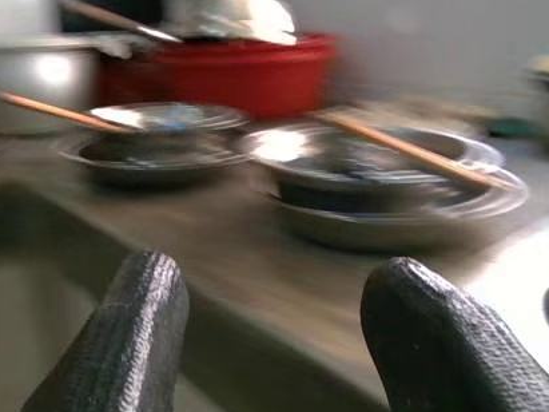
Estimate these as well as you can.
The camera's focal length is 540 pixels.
Depth of the spot at (x=2, y=11) from the viewer? In meters, please.
0.952 metres
The spot at (x=480, y=383) is how far from the camera? In meters, please.
0.066 metres
Less than 1.4 metres between the lens and the spot at (x=313, y=82)? Return a boolean.
true
I'd like to know which is nearer the camera: the spot at (x=222, y=34) or the spot at (x=299, y=257).
the spot at (x=299, y=257)
Does the spot at (x=327, y=244) lie farther from the camera than the spot at (x=413, y=284)? Return a boolean.
true
For the log: distance between the spot at (x=2, y=11) and the spot at (x=299, y=257)? In meters, please.
0.890 metres
Please determine how far apart the spot at (x=313, y=82) and the spot at (x=480, y=383) are. In meters, please.
0.765 metres
